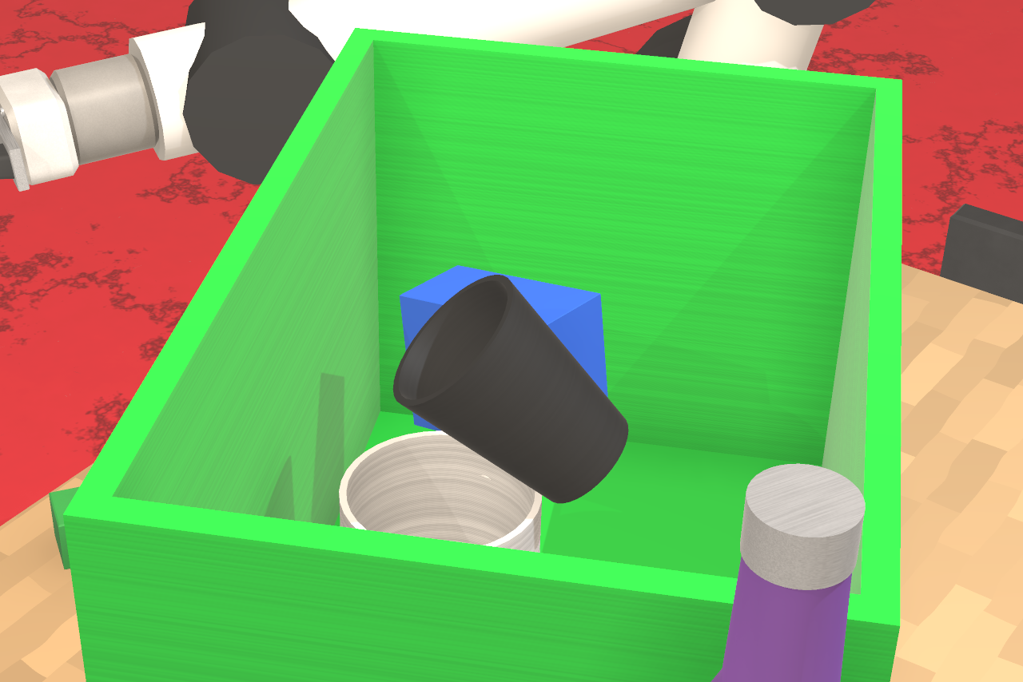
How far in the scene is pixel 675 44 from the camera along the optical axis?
1075mm

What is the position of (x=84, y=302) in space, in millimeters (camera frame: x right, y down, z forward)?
(-592, -54, 2601)

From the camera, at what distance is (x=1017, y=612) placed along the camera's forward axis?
892 millimetres

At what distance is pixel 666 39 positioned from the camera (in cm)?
108.4

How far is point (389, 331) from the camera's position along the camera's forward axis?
0.982m

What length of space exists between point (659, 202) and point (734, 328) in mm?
80

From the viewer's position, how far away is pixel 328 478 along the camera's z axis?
0.906 meters

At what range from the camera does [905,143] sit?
3.058 m

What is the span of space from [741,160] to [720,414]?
5.84 inches

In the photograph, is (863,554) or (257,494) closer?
(863,554)

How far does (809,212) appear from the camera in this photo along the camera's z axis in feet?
2.957

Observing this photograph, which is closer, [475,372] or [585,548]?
[475,372]

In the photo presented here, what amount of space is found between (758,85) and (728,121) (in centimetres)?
2.4

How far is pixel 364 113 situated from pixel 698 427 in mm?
245

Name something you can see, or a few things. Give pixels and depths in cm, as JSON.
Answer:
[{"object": "cup", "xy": [511, 391], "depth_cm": 71.7}]

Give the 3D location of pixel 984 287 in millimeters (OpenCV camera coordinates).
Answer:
(559, -63, 2221)

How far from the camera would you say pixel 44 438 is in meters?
2.338

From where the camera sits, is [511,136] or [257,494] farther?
[511,136]
